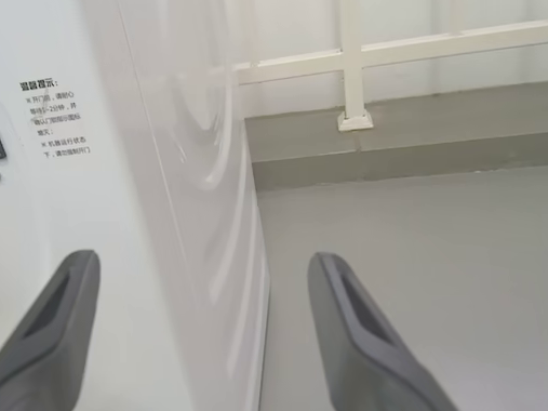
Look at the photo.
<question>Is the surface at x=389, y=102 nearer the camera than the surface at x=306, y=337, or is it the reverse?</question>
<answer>surface at x=306, y=337</answer>
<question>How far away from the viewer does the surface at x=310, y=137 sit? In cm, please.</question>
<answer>124.4</answer>
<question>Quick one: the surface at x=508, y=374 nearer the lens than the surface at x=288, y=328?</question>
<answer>Yep.</answer>
